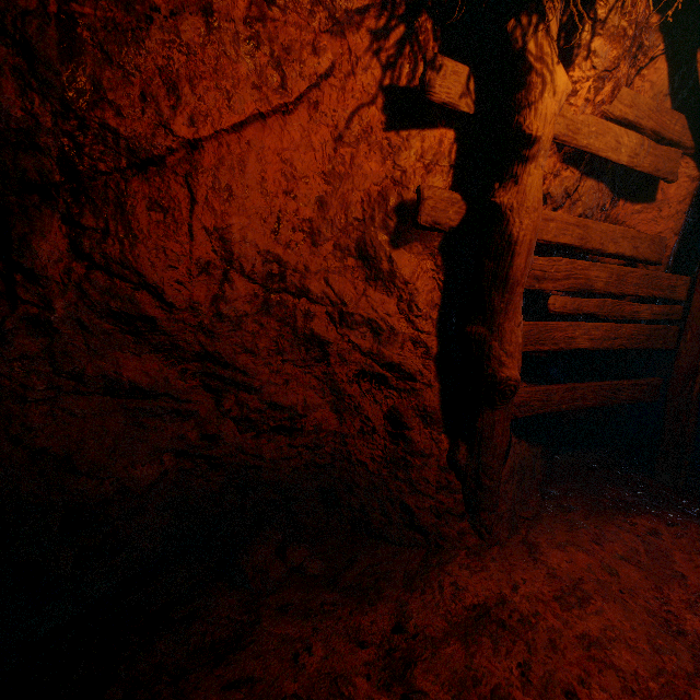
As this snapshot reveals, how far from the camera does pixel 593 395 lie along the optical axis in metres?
3.12

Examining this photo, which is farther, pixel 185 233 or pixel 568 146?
pixel 568 146

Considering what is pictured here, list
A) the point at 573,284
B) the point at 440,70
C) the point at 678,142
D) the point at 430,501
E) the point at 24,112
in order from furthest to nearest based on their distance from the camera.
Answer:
the point at 678,142 > the point at 573,284 > the point at 430,501 > the point at 440,70 > the point at 24,112

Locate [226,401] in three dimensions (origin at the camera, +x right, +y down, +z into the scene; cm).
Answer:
(-81, 34, 231)

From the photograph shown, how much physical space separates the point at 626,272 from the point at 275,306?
9.84ft

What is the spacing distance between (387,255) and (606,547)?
258 centimetres

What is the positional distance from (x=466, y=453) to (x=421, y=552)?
0.71 metres

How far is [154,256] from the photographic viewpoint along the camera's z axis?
1.78 meters

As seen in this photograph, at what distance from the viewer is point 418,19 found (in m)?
2.19

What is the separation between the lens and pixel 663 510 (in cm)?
302

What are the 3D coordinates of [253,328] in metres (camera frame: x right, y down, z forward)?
(-0.62, -0.14, 2.25)

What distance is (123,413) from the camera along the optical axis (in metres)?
2.03

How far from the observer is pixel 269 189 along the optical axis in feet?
6.64

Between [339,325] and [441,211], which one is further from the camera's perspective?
[339,325]

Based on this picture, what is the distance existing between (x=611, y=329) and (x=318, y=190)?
9.14 ft

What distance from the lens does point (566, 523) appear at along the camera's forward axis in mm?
2748

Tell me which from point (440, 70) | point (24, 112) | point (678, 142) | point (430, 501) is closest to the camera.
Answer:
point (24, 112)

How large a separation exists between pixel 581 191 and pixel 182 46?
3.03 m

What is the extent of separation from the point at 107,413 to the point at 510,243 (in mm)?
2495

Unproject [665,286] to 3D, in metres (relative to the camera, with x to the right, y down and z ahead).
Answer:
(2.98, -0.60, 3.30)

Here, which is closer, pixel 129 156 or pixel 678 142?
pixel 129 156

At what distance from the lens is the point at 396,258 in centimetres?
230

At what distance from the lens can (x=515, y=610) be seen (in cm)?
188
